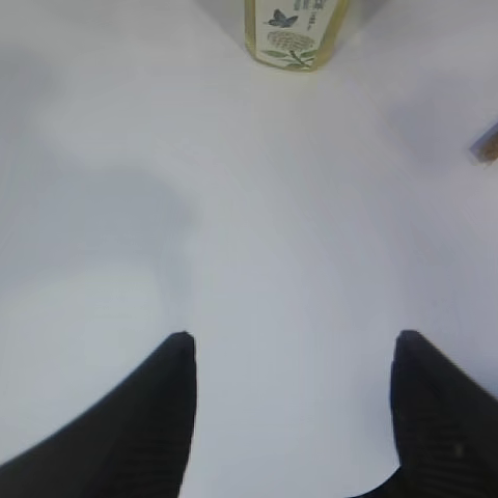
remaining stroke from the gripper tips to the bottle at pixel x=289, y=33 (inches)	8
